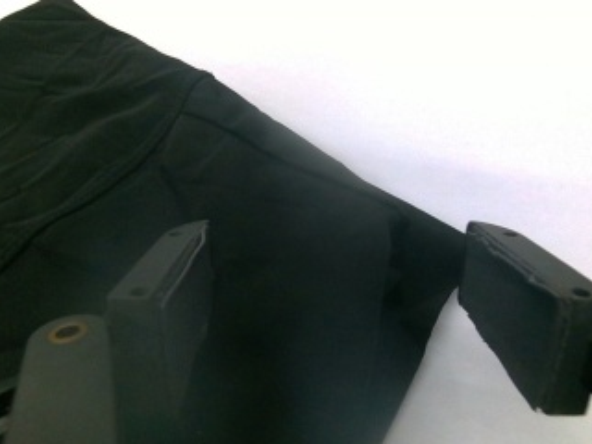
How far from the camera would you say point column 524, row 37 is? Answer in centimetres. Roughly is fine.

21 centimetres

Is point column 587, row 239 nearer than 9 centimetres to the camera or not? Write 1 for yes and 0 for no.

0

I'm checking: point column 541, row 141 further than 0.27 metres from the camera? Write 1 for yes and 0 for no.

0

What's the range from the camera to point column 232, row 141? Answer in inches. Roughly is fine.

7 inches

